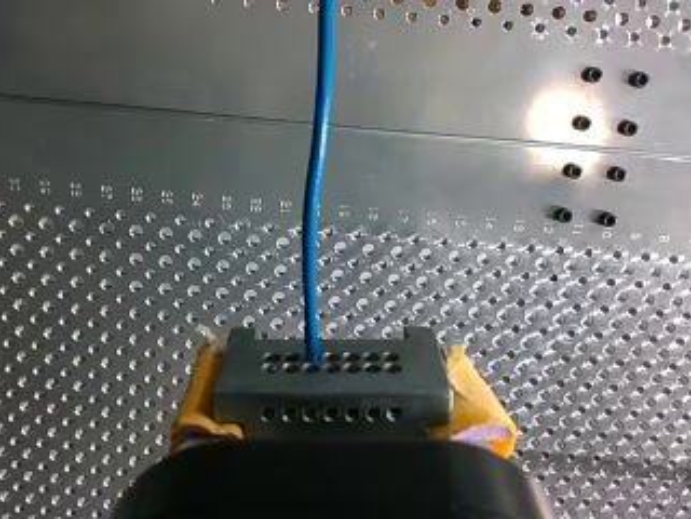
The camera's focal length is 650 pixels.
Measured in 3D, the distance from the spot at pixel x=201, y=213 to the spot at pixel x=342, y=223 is 4 inches.
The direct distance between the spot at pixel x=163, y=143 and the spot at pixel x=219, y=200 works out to 2 inches.
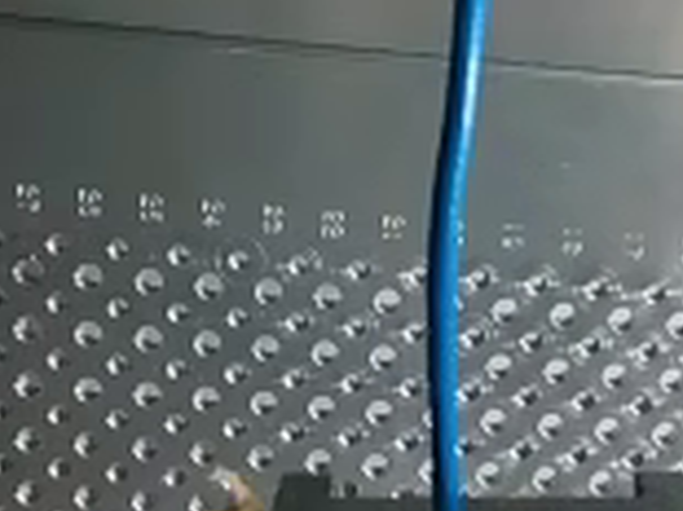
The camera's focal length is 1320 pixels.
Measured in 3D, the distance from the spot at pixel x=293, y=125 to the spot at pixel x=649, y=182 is 5 inches.
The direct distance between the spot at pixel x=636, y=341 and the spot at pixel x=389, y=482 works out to 4 inches.
